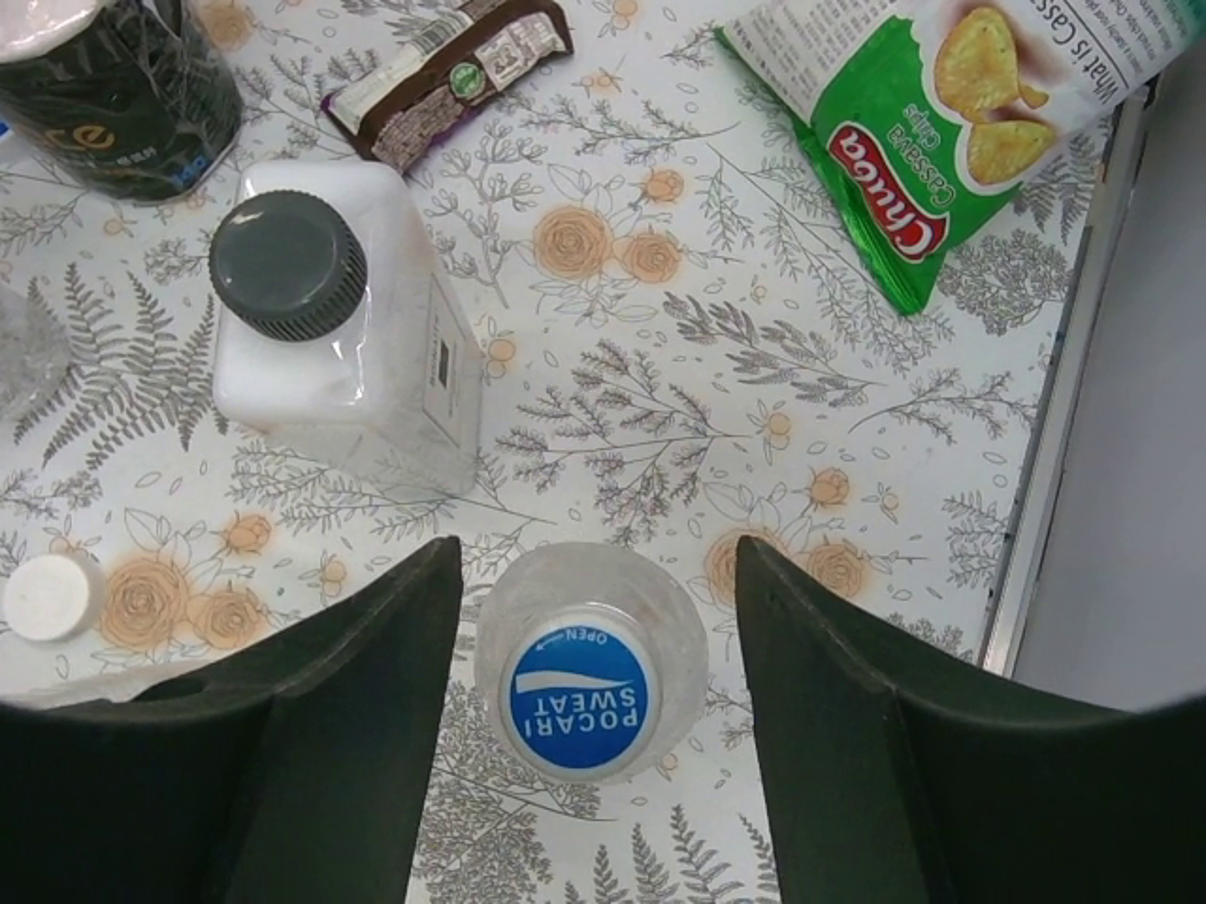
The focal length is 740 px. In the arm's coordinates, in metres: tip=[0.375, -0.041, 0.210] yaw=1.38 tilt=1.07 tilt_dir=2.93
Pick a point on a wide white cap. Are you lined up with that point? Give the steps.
Wide white cap: pixel (57, 592)
Spot straight below the gripper: (591, 587)
Offset right in the image ≈ -0.239 m
Offset up in the image ≈ -0.003 m
Image right, in the arm's axes = (cos(yaw), sin(yaw)) = (cos(1.38), sin(1.38)) = (0.190, 0.982)
Image up, in the arm's axes = (-sin(yaw), cos(yaw)) = (-0.982, 0.190)
Move = offset right × image right + offset up × image up = -0.239 × (0.190, 0.982) + (-0.003) × (-0.982, 0.190) = (-0.042, -0.235) m
Target = tip + move = (0.375, -0.041) + (-0.042, -0.235) = (0.333, -0.276) m
Length of the move = √((-0.042)² + (-0.235)²) = 0.239 m
Lined up (within 0.02 m)? 0.239 ≥ 0.02, so no
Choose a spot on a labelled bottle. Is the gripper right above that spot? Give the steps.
Labelled bottle: pixel (345, 356)
Spot straight below the gripper: (591, 587)
Offset right in the image ≈ -0.064 m
Offset up in the image ≈ 0.053 m
Image right, in the arm's axes = (cos(yaw), sin(yaw)) = (cos(1.38), sin(1.38)) = (0.190, 0.982)
Image up, in the arm's axes = (-sin(yaw), cos(yaw)) = (-0.982, 0.190)
Move = offset right × image right + offset up × image up = -0.064 × (0.190, 0.982) + 0.053 × (-0.982, 0.190) = (-0.064, -0.053) m
Target = tip + move = (0.375, -0.041) + (-0.064, -0.053) = (0.311, -0.094) m
Length of the move = √((-0.064)² + (-0.053)²) = 0.083 m
Lined up (within 0.02 m)? 0.083 ≥ 0.02, so no
